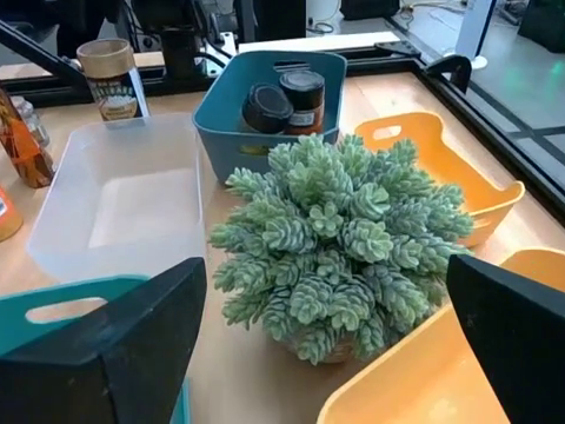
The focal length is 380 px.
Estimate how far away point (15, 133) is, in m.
0.383
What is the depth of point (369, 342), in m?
0.193
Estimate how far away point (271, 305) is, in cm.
19.8
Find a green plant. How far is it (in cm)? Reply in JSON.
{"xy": [340, 249], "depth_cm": 19.7}
